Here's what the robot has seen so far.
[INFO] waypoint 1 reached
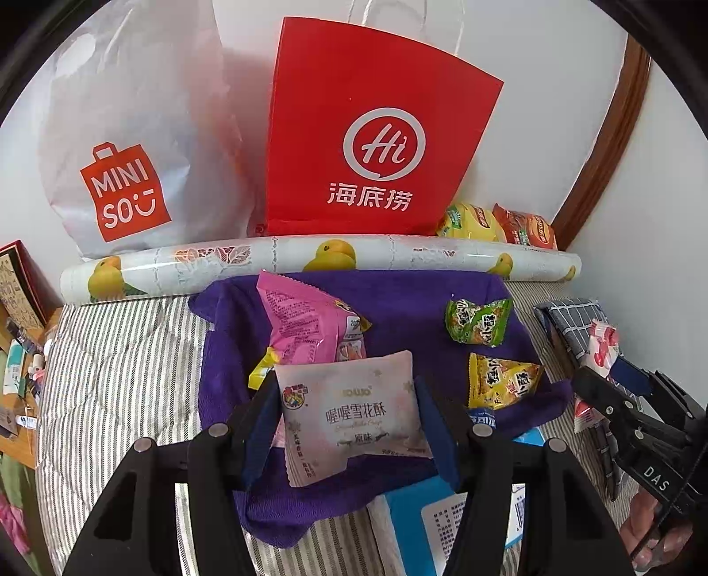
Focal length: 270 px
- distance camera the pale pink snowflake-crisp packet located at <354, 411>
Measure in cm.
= 9.9
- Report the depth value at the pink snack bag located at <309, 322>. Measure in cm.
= 20.3
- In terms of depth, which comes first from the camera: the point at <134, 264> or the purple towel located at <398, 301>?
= point at <134, 264>
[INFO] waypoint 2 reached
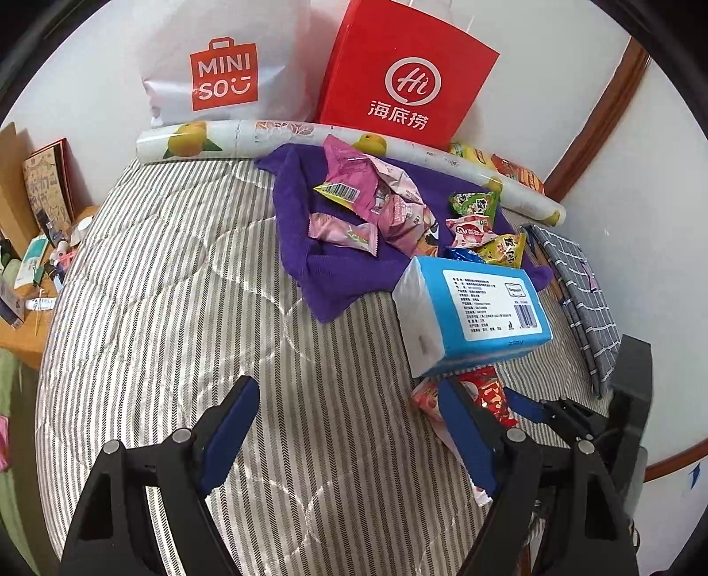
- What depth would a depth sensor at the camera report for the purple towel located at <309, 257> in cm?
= 20.5
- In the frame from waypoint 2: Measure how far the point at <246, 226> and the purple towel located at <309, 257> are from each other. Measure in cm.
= 10.5
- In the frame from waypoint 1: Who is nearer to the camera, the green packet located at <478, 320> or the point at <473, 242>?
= green packet located at <478, 320>
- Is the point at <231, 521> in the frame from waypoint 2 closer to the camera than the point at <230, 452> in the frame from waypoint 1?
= Nope.
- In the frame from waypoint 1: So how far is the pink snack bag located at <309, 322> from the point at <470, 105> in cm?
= 26.6
